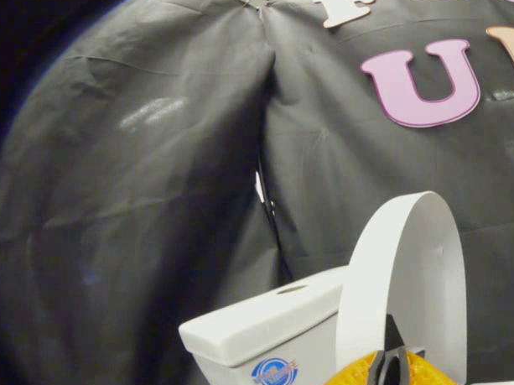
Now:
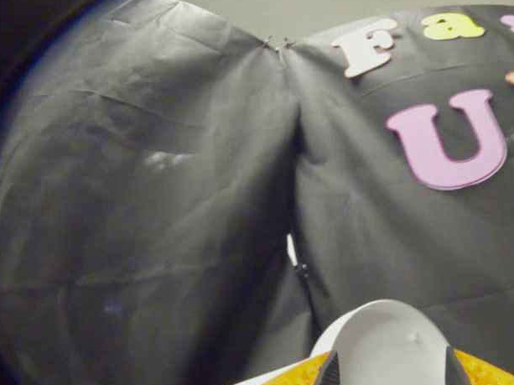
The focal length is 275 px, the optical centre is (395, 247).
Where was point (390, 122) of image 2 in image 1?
[364, 66]
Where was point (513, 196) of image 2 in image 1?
[486, 137]
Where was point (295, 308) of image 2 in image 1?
[262, 244]
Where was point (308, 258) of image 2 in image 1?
[275, 194]
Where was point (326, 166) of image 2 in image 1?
[297, 106]
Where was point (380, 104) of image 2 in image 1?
[355, 50]
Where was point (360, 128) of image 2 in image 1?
[334, 72]
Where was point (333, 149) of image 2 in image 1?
[305, 91]
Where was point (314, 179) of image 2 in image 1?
[284, 118]
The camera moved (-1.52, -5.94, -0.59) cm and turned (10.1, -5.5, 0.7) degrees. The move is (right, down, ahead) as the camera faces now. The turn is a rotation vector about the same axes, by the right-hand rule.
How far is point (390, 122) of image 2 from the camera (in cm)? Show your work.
Match in image 1: (364, 66)
Lens distortion: too large to triangulate
Estimated depth ≈ 69.3 cm
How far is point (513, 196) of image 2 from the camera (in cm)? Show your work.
Match in image 1: (486, 137)
Lens distortion: too large to triangulate
Estimated depth ≈ 62.1 cm
